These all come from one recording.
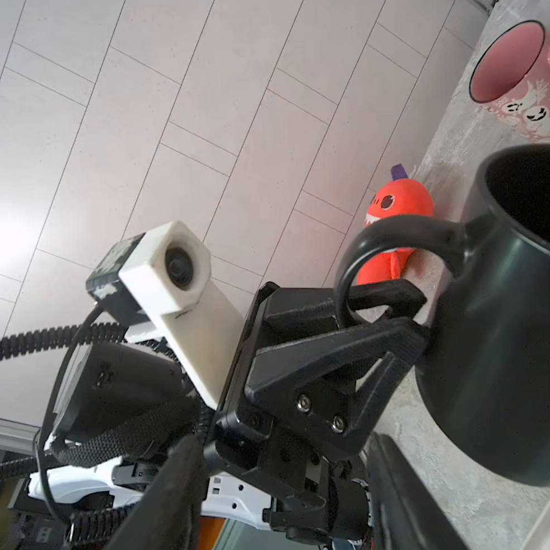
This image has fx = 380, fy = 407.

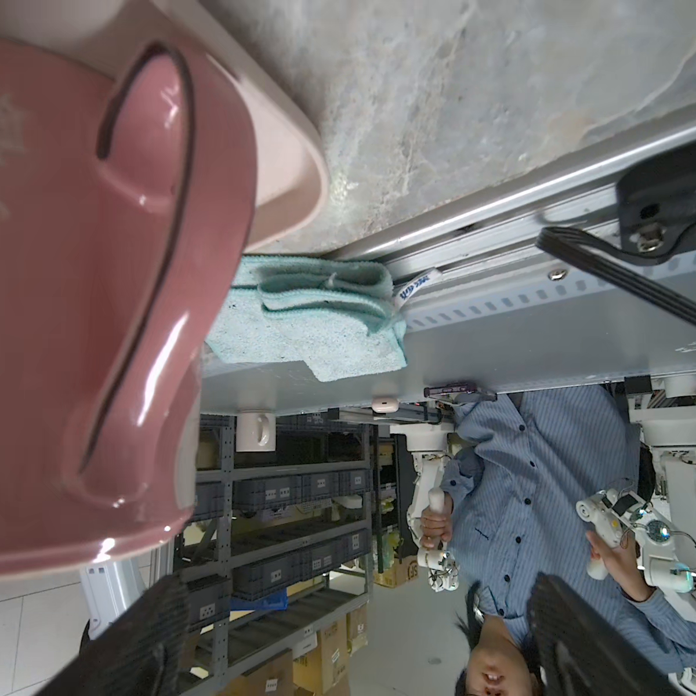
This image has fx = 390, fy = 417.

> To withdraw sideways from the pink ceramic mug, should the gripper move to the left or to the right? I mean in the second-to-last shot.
left
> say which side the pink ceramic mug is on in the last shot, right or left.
left
